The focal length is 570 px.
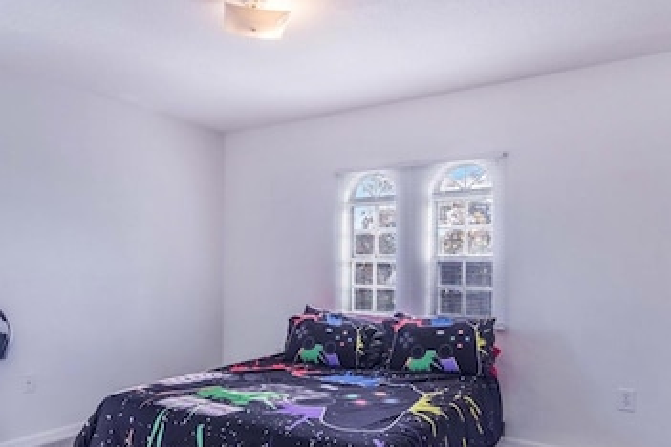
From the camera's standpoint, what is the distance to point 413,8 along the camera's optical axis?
284 centimetres

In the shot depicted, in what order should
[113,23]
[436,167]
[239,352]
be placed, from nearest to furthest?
[113,23]
[436,167]
[239,352]

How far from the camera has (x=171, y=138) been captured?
4.64m

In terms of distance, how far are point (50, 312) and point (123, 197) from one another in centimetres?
102

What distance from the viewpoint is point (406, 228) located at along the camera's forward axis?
4.24 m

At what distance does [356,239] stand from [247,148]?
134 centimetres

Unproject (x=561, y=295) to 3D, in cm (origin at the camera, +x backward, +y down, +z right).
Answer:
(-369, 46, 139)

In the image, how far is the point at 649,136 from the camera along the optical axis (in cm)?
352

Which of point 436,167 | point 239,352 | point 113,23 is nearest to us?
point 113,23

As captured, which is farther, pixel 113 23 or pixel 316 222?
pixel 316 222

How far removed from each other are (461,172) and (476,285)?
79 centimetres

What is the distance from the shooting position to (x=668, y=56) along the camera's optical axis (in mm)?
3509

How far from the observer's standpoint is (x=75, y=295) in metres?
3.78

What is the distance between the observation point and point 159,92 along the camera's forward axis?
13.1ft

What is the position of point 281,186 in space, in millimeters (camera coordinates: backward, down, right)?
(-4821, -306, -469)

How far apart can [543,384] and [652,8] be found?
2158 mm

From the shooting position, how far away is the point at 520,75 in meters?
3.83

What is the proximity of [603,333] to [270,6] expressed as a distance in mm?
2660

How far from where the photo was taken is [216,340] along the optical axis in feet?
16.4

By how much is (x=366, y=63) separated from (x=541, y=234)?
5.06 ft

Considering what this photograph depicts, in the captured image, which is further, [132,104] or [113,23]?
[132,104]

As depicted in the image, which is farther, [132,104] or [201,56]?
[132,104]

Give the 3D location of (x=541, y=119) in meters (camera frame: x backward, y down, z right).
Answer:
(-3.83, -0.65, 1.29)
